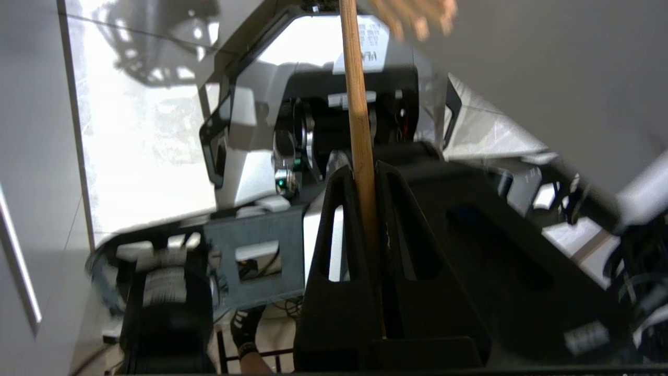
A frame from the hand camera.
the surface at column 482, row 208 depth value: 40.3 cm
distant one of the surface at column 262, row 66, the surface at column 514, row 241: the surface at column 262, row 66
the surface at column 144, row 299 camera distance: 32.1 cm
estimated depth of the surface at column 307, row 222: 39.1 cm
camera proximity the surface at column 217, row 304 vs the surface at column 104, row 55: the surface at column 217, row 304
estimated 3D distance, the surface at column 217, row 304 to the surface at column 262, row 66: 37.8 cm
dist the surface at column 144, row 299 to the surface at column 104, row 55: 64.0 cm
